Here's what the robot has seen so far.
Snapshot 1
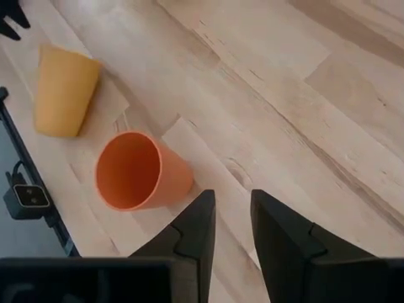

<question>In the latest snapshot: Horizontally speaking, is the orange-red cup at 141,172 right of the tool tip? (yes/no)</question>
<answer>No.</answer>
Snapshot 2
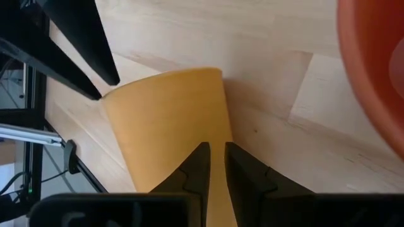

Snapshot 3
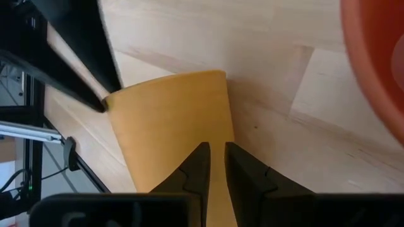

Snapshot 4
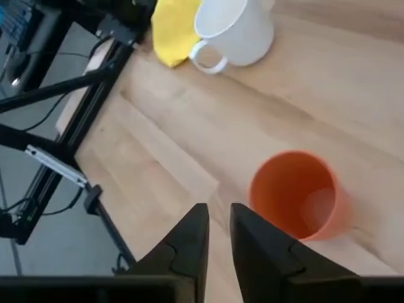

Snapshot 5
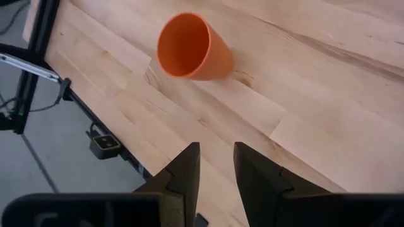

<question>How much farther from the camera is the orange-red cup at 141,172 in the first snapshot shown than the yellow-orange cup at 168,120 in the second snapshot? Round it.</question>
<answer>22 centimetres.</answer>
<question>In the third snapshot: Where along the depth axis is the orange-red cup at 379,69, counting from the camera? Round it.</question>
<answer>~10 centimetres.</answer>
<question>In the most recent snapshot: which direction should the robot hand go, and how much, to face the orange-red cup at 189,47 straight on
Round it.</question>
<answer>3 centimetres to the left / 4 centimetres up.</answer>
